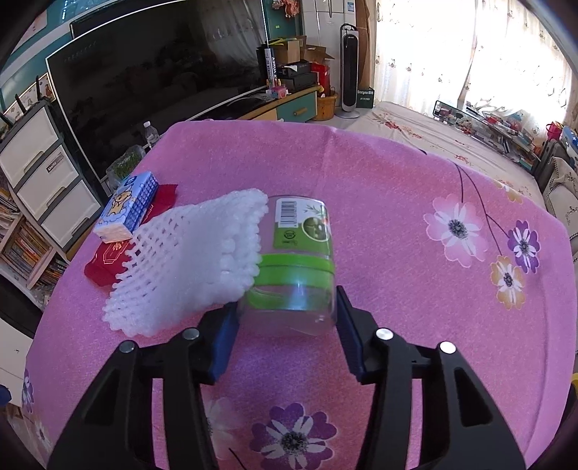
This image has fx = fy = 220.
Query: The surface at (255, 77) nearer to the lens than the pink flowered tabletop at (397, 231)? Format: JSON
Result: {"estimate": false}
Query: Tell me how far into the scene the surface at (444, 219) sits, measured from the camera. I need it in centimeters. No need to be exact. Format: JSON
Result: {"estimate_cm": 16}
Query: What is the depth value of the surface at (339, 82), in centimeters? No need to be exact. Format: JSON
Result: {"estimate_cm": 170}
